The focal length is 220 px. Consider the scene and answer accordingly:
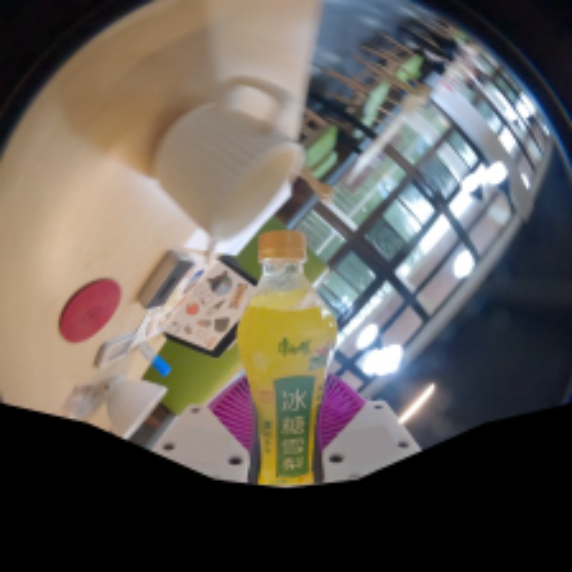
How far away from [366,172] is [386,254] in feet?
3.860

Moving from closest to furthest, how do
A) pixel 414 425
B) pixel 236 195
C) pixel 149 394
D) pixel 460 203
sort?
pixel 236 195, pixel 149 394, pixel 414 425, pixel 460 203

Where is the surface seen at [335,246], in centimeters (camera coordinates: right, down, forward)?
(65.1, -51.7, 293.3)

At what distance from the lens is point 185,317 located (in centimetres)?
48.0

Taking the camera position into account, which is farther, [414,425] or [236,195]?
[414,425]

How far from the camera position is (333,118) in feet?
6.099

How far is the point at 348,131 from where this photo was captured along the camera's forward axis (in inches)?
79.40

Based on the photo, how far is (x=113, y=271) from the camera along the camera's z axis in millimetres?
167

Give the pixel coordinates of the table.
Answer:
[54,241]

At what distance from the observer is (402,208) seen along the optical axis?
2.689m

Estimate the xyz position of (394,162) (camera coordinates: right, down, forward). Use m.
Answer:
(1.525, -1.746, 2.551)

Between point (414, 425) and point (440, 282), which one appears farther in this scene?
point (440, 282)

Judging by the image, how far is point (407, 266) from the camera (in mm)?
2840

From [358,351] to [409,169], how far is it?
8.997ft

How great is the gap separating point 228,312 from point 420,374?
3.161 meters

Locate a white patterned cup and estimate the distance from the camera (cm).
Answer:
(210,169), 10.3 cm

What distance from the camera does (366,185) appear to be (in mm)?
2703

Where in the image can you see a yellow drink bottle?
(287, 346)

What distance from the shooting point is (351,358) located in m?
3.090

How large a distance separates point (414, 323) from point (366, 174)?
2270mm
